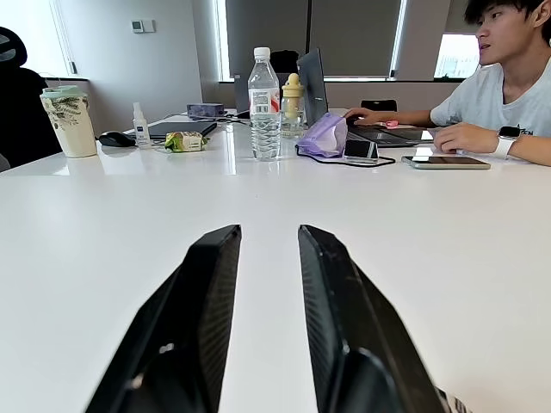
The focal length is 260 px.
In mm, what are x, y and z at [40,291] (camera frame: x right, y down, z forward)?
(-209, 62, 228)

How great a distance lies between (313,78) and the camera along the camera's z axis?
764 mm

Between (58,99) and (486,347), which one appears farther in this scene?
(58,99)

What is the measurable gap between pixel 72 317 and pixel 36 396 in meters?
0.06

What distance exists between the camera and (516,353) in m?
0.17

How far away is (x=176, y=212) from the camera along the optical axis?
37.0 centimetres

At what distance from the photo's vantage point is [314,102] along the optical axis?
79.3 centimetres

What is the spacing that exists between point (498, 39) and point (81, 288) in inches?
40.49

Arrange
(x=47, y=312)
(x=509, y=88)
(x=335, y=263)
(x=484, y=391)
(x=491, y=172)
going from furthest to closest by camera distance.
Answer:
(x=509, y=88) → (x=491, y=172) → (x=47, y=312) → (x=484, y=391) → (x=335, y=263)

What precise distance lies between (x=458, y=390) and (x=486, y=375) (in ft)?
0.08

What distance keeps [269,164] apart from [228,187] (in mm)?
169

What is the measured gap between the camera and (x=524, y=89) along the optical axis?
2.373ft

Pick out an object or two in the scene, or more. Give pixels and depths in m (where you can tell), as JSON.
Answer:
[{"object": "water bottle", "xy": [264, 103]}, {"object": "laptop", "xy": [314, 86], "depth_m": 0.766}, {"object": "cup", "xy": [70, 120], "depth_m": 0.569}]

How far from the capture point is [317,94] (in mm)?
762

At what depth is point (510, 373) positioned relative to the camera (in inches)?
6.23

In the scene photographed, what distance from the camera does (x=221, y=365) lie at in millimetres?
69

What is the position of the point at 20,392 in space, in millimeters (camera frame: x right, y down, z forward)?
(-153, 102, 150)

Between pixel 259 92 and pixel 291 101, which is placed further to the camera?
pixel 291 101
